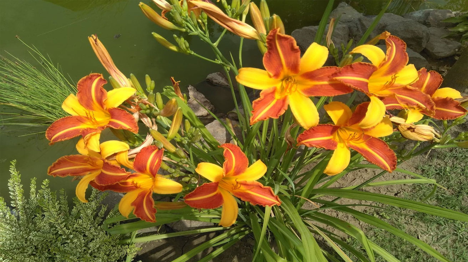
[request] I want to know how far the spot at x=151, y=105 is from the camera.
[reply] About 38.3 centimetres.
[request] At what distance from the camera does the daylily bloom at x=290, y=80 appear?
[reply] About 33.4 centimetres.
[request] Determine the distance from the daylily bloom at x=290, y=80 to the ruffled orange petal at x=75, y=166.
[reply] About 27.7 centimetres.
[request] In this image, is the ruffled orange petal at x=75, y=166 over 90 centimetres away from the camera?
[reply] No.
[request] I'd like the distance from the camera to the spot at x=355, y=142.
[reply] About 35.1 centimetres.
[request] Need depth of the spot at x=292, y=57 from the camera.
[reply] About 31.5 centimetres.
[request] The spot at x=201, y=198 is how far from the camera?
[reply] About 33.3 centimetres.
